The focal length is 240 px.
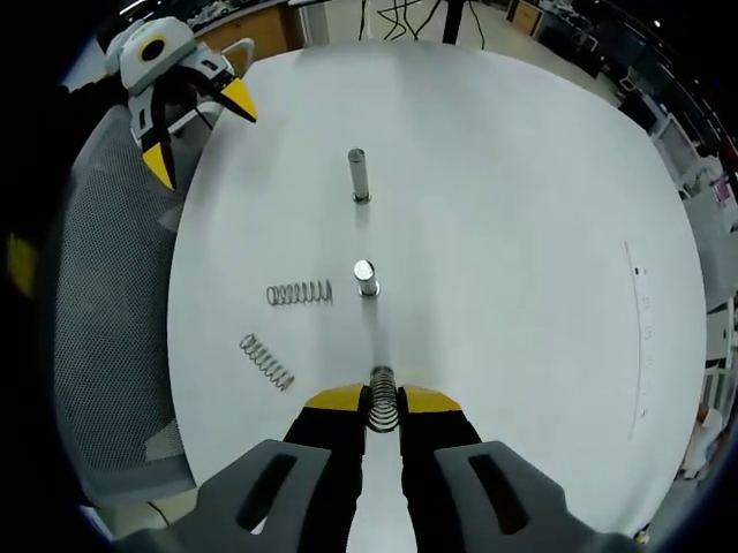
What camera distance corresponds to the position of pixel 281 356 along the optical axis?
17.8 cm

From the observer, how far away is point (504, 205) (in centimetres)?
20.6

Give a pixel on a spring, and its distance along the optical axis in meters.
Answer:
(383, 406), 0.109 meters

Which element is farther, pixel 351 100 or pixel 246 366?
pixel 351 100

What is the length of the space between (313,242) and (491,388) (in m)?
0.192

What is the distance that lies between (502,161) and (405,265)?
6.55 inches

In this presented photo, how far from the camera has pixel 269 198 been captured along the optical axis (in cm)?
21.0

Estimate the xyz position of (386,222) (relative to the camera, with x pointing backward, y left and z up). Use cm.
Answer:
(-20.2, -0.7, 4.9)

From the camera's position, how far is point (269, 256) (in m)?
0.197

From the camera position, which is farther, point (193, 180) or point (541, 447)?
point (193, 180)

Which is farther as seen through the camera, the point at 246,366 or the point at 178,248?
the point at 178,248

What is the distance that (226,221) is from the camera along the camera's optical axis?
0.206 metres

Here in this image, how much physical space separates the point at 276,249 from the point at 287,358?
0.093 metres

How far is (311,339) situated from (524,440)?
21.0 centimetres

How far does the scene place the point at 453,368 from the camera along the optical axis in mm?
175

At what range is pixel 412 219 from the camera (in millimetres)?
202

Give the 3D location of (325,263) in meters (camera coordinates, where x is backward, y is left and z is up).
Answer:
(-0.194, 0.043, 0.015)

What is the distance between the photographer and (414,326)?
0.182 metres
